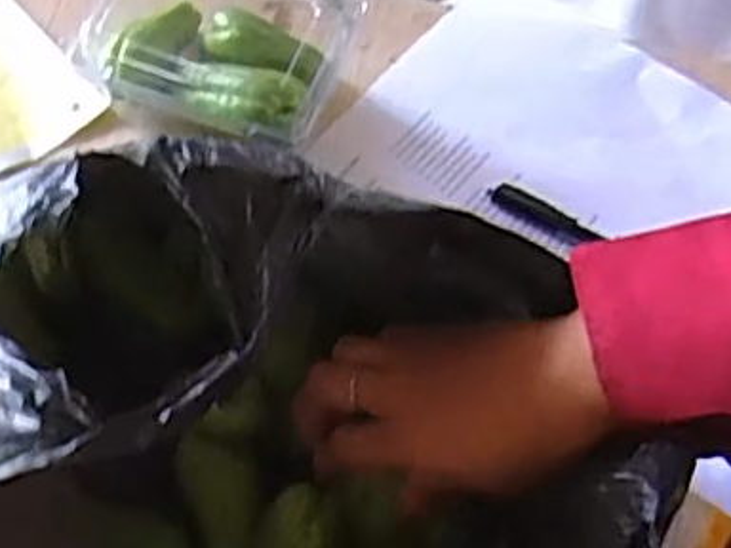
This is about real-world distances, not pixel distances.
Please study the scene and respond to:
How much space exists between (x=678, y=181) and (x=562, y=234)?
0.075 meters

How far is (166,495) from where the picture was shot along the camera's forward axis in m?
0.494

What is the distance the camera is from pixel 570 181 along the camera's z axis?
608mm

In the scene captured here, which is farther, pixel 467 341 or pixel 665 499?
pixel 467 341

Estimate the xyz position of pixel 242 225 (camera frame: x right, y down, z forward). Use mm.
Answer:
(-40, -16, 348)

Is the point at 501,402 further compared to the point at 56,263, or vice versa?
the point at 56,263

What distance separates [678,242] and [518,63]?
237mm

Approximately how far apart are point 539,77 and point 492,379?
0.273m

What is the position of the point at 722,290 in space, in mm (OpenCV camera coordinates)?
(130, 6, 397)

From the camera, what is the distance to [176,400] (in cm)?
30.6

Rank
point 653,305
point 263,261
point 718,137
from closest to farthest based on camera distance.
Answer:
point 263,261 < point 653,305 < point 718,137

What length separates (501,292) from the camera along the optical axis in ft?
1.441

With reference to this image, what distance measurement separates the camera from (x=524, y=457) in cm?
41.3

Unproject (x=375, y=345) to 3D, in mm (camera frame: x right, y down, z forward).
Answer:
(4, 30, 452)

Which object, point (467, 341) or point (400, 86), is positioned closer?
point (467, 341)

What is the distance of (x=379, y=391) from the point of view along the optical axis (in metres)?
0.442

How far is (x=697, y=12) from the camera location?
2.651 feet

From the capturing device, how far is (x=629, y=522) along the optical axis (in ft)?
1.246

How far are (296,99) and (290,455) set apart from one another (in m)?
0.192

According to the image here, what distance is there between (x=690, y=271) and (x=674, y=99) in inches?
9.80

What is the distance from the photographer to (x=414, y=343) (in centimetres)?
44.7

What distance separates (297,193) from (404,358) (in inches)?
4.23

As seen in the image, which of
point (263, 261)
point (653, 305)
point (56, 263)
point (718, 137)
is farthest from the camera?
point (718, 137)
